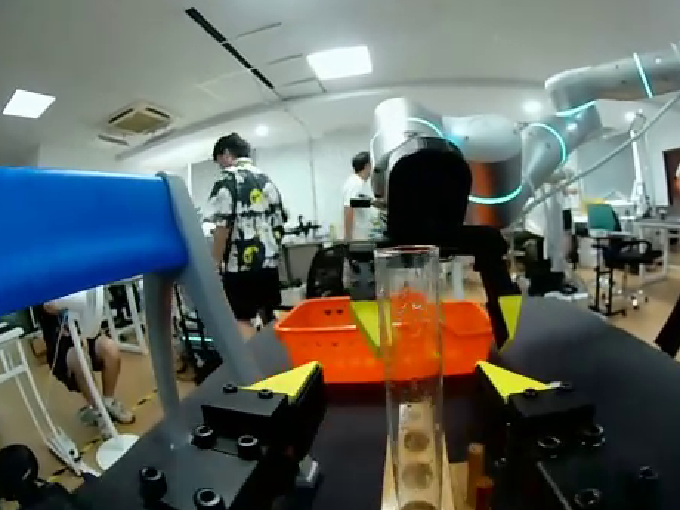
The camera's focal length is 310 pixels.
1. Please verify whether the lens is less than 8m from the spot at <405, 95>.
Yep.
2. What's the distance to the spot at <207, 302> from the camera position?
About 0.21m.
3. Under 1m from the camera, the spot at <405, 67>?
Nope.
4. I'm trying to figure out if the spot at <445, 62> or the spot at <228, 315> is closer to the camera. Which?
The spot at <228, 315>.
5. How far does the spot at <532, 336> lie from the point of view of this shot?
About 0.44m.
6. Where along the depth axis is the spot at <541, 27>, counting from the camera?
About 1.81m.
